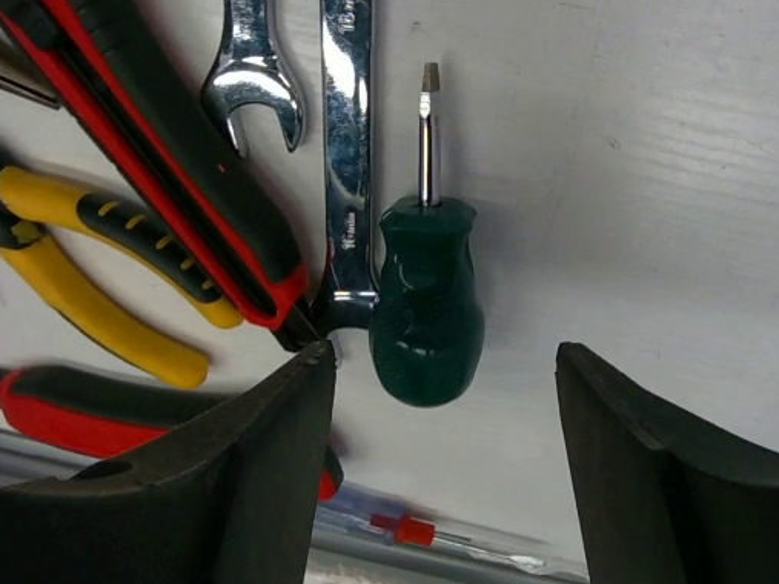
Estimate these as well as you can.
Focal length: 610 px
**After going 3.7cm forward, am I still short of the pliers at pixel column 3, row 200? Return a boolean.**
true

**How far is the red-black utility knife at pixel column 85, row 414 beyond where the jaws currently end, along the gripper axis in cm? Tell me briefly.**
Close to 2.8cm.

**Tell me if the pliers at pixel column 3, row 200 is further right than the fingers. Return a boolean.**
false

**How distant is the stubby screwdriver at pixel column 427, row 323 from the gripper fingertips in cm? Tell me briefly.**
My estimate: 2.2cm.

